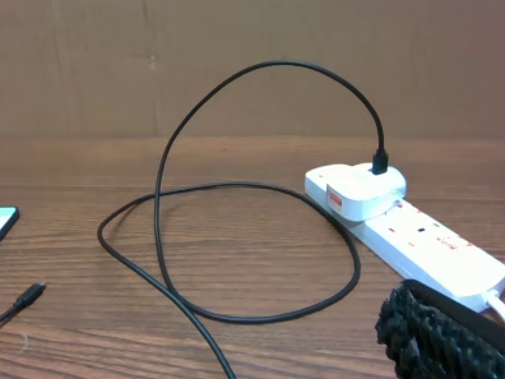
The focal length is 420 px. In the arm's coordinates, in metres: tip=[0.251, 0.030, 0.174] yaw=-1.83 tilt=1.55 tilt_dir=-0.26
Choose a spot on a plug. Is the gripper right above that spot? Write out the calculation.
Plug: pixel (28, 294)
Where the gripper would land: below the picture
Error right in the picture ≈ -0.156 m
Error up in the picture ≈ 0.194 m
Picture right, in the arm's axes = (cos(yaw), sin(yaw)) = (cos(-1.83), sin(-1.83)) = (-0.256, -0.967)
Picture up, in the arm's axes = (-sin(yaw), cos(yaw)) = (0.967, -0.256)
Move = error right · picture right + error up · picture up = -0.156 · (-0.256, -0.967) + 0.194 · (0.967, -0.256) = (0.228, 0.101) m
Target = tip + move = (0.251, 0.030) + (0.228, 0.101) = (0.479, 0.131) m
Length of the move = √(0.228² + 0.101²) = 0.249 m
Lined up (within 0.02 m)? 0.249 ≥ 0.02, so no
